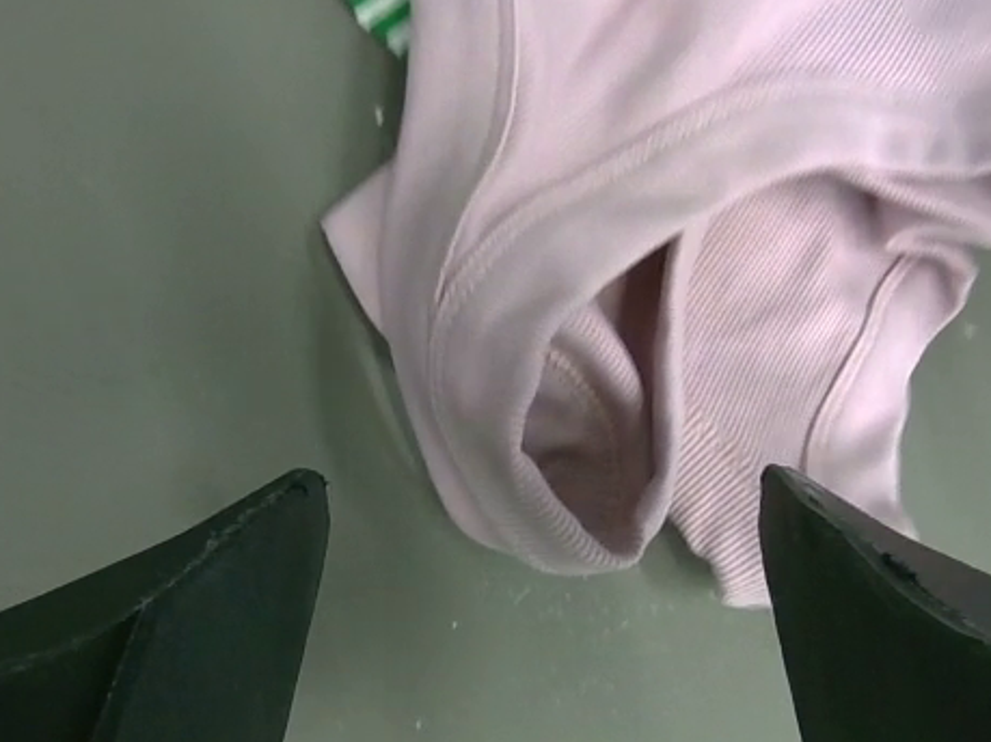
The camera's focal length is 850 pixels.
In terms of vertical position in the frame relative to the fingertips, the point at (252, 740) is further down.
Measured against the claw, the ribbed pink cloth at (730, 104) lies right.
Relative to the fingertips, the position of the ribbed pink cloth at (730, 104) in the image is higher.
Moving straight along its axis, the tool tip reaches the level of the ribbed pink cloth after 98 mm.
